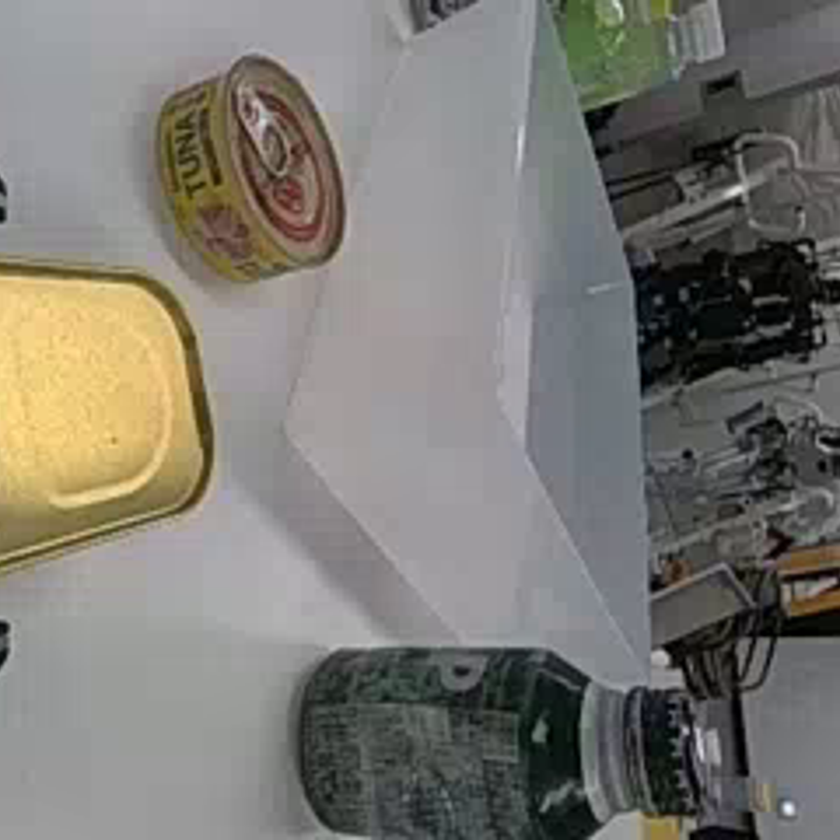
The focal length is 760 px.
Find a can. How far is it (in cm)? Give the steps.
Position in the image: (250, 162)
Opposite edges: (214, 77), (287, 270)
Apparent span = sqrt((287 - 214)**2 + (270 - 77)**2) = 206 px
True span ~ 6.8 cm
Distance from the camera = focal length * true span / apparent span = 760 * 6.8 / 206 = 25.1 cm
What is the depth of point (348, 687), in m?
0.269
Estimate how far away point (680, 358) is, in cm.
307.4
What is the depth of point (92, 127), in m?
0.233
